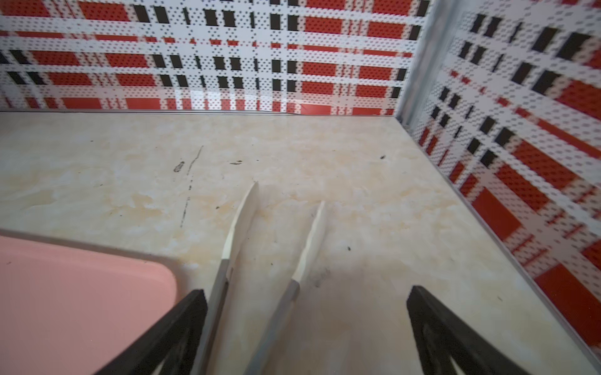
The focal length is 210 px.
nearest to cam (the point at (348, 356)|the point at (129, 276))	The point at (348, 356)
